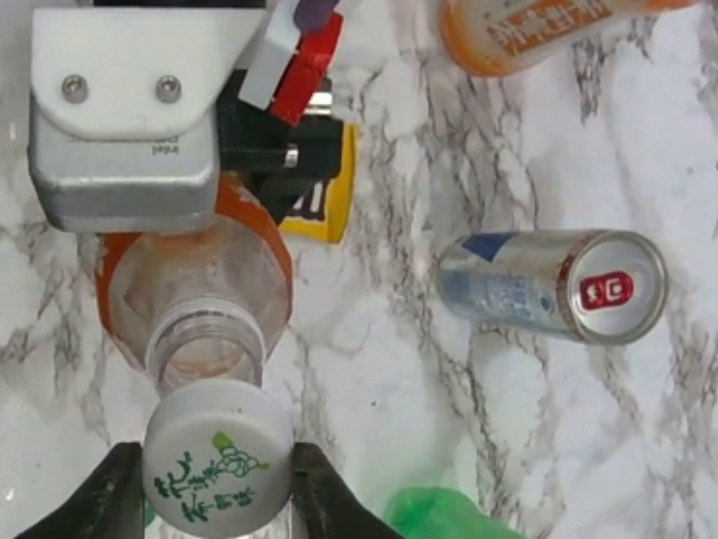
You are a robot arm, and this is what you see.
With a horizontal ruler's zero at the left edge of the photo, which has the larger reading, the green bottle at pixel <442, 520> or the white cap at pixel <219, 441>?
A) the white cap
B) the green bottle
Answer:
B) the green bottle
Select false or true: the white cap at pixel <219, 441> is to the right of the green bottle at pixel <442, 520>.
A) false
B) true
Answer:
A) false
Suppose a lens blur is added that grows stronger with distance from the camera. Which of the white cap at pixel <219, 441> or the green bottle at pixel <442, 520> would be more blurred?
A) the white cap
B) the green bottle
Answer:
B) the green bottle
